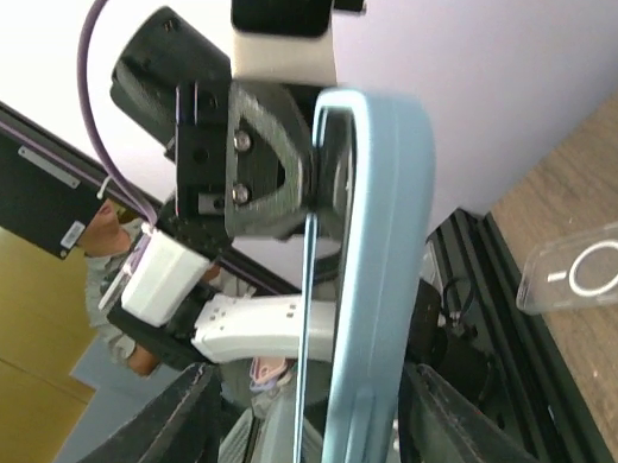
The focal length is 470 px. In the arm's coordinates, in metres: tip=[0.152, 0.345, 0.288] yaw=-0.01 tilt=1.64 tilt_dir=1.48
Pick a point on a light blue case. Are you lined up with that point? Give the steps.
Light blue case: at (395, 167)
Where the gripper would land if lowered vertically: below the picture
Gap right in the picture ≈ 0.047 m
Gap up in the picture ≈ -0.009 m, after correcting for the viewing angle (in raw pixels, the point is above the landing spot)
Picture right, in the arm's axes = (cos(yaw), sin(yaw)) = (cos(-0.01), sin(-0.01)) = (1.000, -0.010)
Picture up, in the arm's axes = (-sin(yaw), cos(yaw)) = (0.010, 1.000)
Move = gap right * picture right + gap up * picture up = 0.047 * (1.000, -0.010) + (-0.009) * (0.010, 1.000) = (0.047, -0.009) m
Target = tip + move = (0.152, 0.345) + (0.047, -0.009) = (0.199, 0.336) m
Length of the move = sqrt(0.047^2 + (-0.009)^2) = 0.048 m
Lined up (within 0.02 m)? 0.048 >= 0.02, so no
